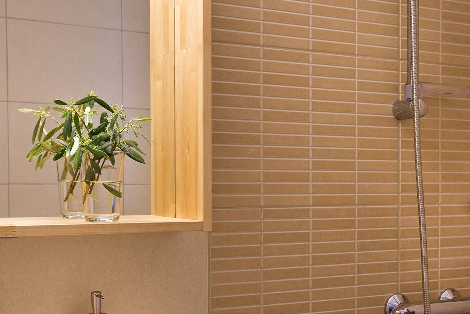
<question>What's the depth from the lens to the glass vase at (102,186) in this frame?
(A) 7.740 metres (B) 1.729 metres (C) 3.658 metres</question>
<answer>B</answer>
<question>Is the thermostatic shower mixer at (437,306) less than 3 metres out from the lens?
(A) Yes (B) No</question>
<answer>A</answer>
